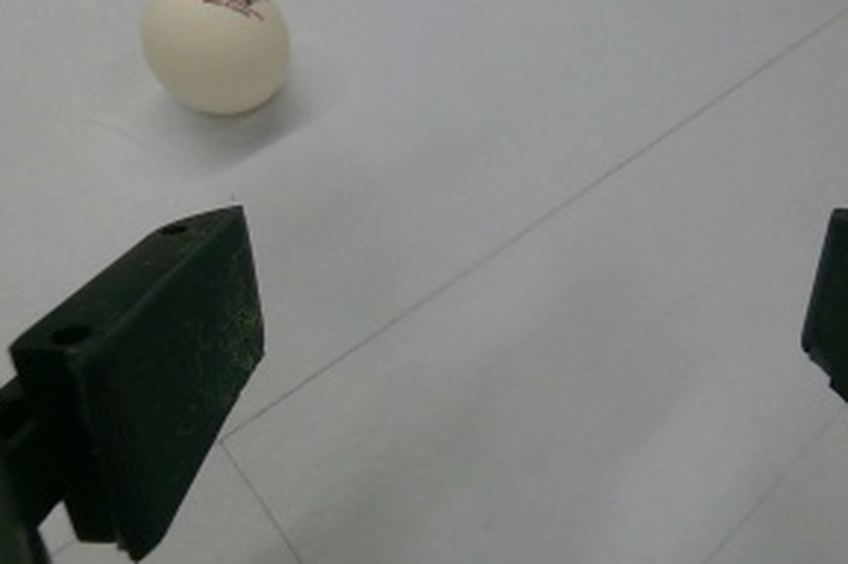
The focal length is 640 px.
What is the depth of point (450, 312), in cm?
16.8
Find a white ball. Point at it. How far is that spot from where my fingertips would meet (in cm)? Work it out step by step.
Where the fingertips would meet: pixel (520, 266), depth ≈ 10.8 cm
White ball: pixel (215, 24), depth ≈ 16.3 cm
Forward = object depth − fingertip depth = 16.3 − 10.8 = 5.5 cm
Right of the fingertips ≈ -7.6 cm
Down from the fingertips ≈ -6.5 cm
Distance = √(forward² + right² + down²) = √(5.5² + (-7.6)² + (-6.5)²) = 11.4 cm
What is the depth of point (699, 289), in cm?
17.9
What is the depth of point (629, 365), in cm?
16.5
